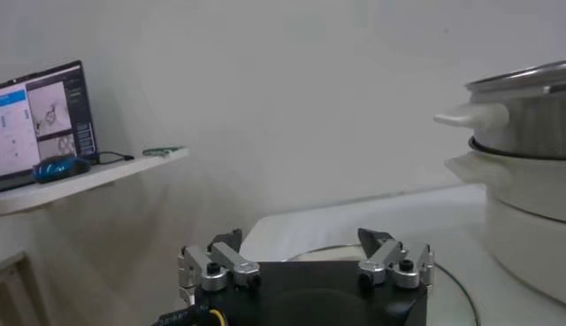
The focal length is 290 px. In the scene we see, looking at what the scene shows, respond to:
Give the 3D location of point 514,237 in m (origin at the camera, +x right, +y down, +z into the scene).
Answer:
(0.239, 0.075, 0.301)

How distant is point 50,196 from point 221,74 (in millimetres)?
448

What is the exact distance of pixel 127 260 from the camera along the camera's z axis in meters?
0.863

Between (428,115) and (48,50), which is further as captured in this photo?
(48,50)

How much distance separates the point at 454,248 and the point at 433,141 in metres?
0.291

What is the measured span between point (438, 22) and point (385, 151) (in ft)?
0.910

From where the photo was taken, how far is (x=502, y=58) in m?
0.569

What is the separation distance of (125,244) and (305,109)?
662 millimetres

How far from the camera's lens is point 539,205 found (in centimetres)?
26.5

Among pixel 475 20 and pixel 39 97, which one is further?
pixel 39 97

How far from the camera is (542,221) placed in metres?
0.267

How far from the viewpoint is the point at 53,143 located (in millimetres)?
699

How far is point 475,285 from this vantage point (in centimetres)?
32.6

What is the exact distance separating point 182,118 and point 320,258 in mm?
494

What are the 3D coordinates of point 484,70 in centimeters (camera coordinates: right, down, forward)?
(40.0, -19.2, 57.9)

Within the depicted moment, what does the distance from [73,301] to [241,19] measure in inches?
40.09

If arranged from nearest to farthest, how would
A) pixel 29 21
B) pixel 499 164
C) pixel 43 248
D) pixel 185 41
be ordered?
pixel 499 164
pixel 185 41
pixel 29 21
pixel 43 248

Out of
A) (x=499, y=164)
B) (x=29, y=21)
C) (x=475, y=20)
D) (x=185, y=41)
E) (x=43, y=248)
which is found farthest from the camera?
(x=43, y=248)

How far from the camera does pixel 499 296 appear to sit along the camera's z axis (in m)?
0.304

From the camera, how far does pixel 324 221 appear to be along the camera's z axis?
0.609 metres

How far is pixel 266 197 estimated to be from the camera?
73.3 centimetres

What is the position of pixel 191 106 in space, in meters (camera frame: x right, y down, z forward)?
(-0.235, -0.146, 0.722)

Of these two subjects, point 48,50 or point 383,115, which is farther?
point 48,50
